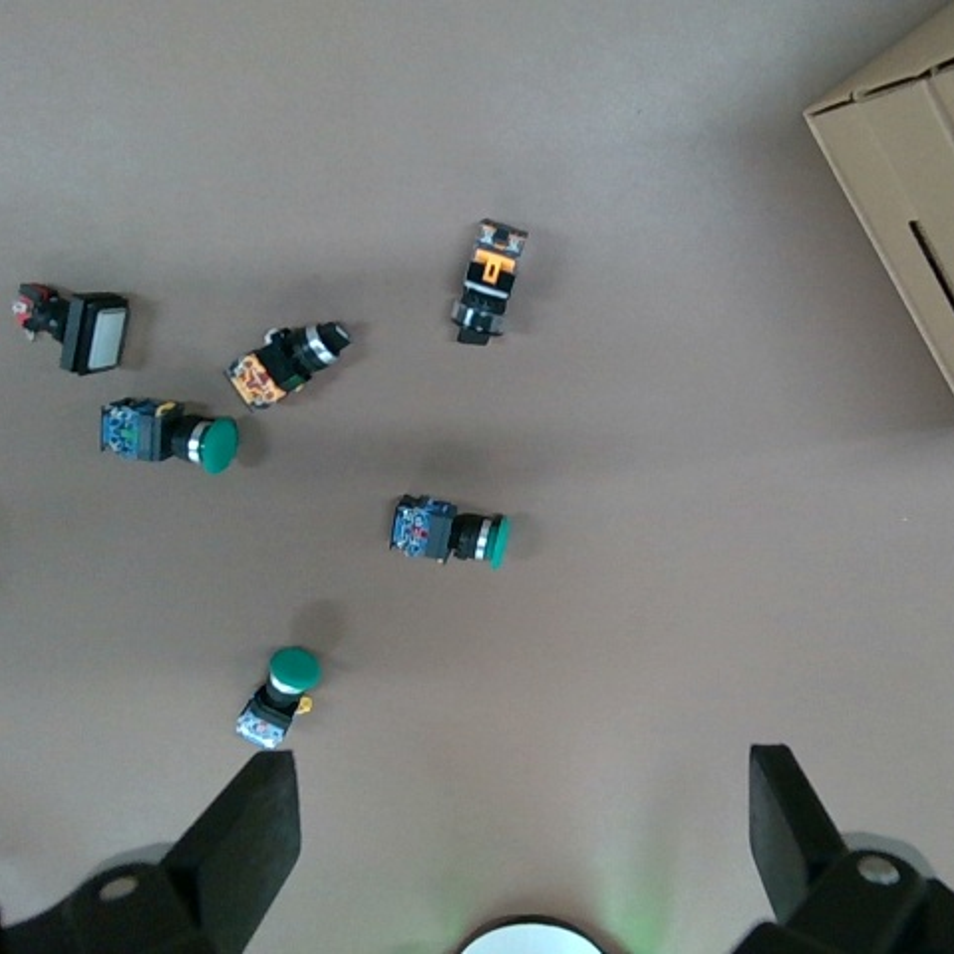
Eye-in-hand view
What two moves in the plane perpendicular to the gripper's axis would put the TCP in line with the toy figurine at (497,249)?
Left: 3.3 centimeters, up: 16.3 centimeters

What's the along-axis gap between the gripper tips and the toy figurine at (497,249)?
32.0 centimeters

